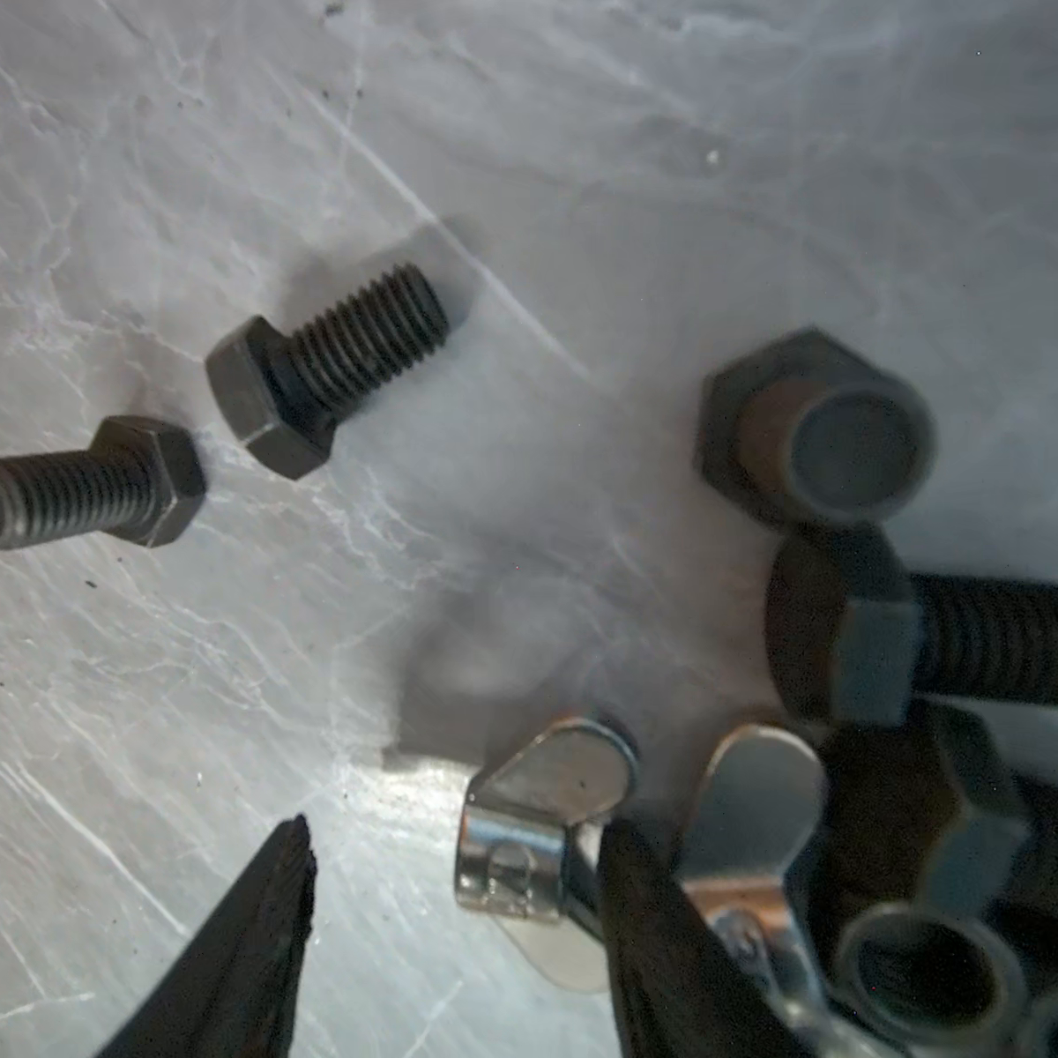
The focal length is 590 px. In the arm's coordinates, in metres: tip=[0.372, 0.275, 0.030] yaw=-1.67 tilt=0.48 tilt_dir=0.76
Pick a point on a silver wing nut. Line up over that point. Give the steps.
Silver wing nut: pixel (541, 817)
Going straight down, the gripper lands at: (460, 830)
Offset right in the image ≈ 0.014 m
Offset up in the image ≈ 0.003 m
Image right, in the arm's axes = (cos(yaw), sin(yaw)) = (cos(-1.67), sin(-1.67)) = (-0.099, -0.995)
Image up, in the arm's axes = (-sin(yaw), cos(yaw)) = (0.995, -0.099)
Move = offset right × image right + offset up × image up = 0.014 × (-0.099, -0.995) + 0.003 × (0.995, -0.099) = (0.002, -0.014) m
New position = tip + move = (0.372, 0.275) + (0.002, -0.014) = (0.374, 0.261) m
Distance to move = √(0.002² + (-0.014)²) = 0.014 m
Lined up to begin with (within 0.02 m)? 0.014 < 0.02, so yes
